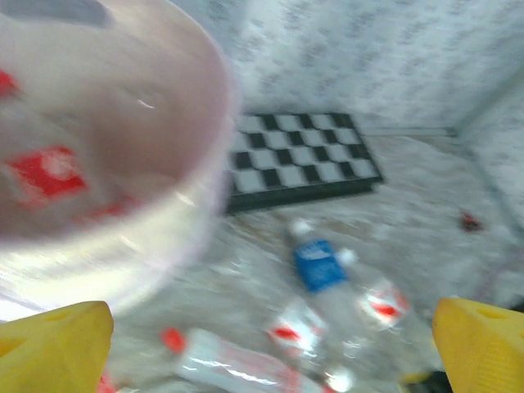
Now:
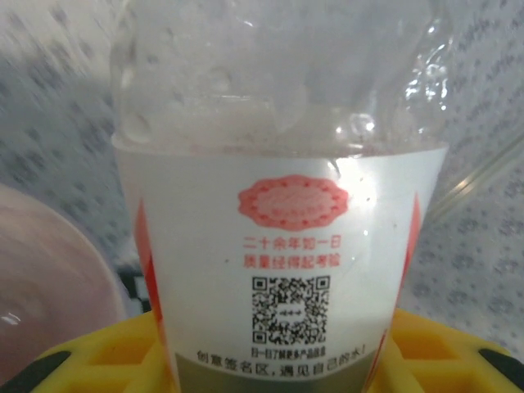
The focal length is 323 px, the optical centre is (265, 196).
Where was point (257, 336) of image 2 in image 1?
moved
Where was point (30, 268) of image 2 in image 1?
[150, 53]
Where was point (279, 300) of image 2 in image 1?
moved
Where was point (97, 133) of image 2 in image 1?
out of view
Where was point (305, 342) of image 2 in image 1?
moved
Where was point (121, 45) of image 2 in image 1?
out of view
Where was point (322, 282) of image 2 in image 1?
moved
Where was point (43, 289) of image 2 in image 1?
[163, 74]
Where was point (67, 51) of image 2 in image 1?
out of view
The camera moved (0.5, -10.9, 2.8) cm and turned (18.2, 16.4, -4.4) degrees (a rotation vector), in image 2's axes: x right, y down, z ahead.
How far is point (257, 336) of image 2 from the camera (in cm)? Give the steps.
In image 1: it moved, so can't triangulate
Depth by eye ≈ 5.3 cm
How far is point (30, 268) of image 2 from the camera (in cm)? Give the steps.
In image 1: (150, 53)
Lens distortion: small
Without the rotation = (150, 53) rotated by (-18.2, -16.4, 4.4) degrees = (57, 140)
Disparity in y = 140 − 268 = -128 px
Pixels from centre = 140 − 196 = -56 px
Depth = (focal length × move down − pixels from centre × move ahead) ÷ disparity = (323 × (-10.9) − (-56) × 2.8) ÷ (-128) = (-3520.7 − (-156.8)) ÷ (-128) = -3363.9 ÷ (-128) = 26.3 cm
